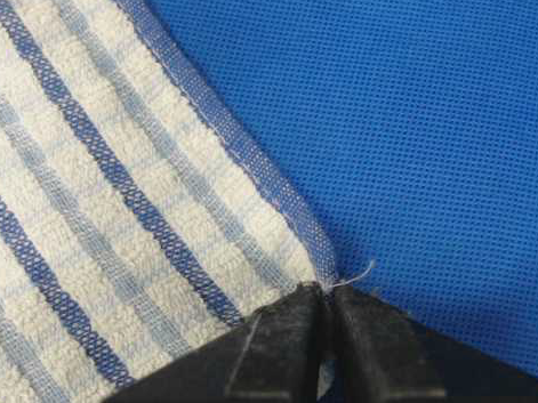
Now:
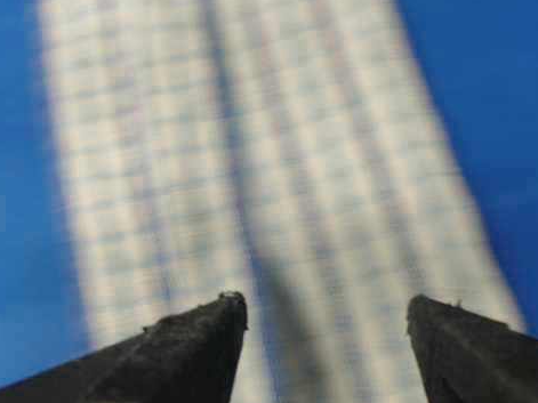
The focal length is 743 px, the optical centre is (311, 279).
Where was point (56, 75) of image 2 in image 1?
out of view
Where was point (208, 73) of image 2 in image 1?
out of view
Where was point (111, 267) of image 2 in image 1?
out of view
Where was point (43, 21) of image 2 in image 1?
out of view
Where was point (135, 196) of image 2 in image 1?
out of view
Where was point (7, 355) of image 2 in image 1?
out of view
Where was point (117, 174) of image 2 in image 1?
out of view
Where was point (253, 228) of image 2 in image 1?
out of view
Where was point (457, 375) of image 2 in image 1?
on the gripper
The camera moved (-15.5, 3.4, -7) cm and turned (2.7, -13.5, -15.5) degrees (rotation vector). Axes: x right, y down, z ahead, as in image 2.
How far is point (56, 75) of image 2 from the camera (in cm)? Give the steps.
In image 1: out of view, so can't triangulate
Depth ≈ 29.2 cm
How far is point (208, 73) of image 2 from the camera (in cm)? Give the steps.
In image 1: out of view, so can't triangulate
Depth ≈ 29.2 cm
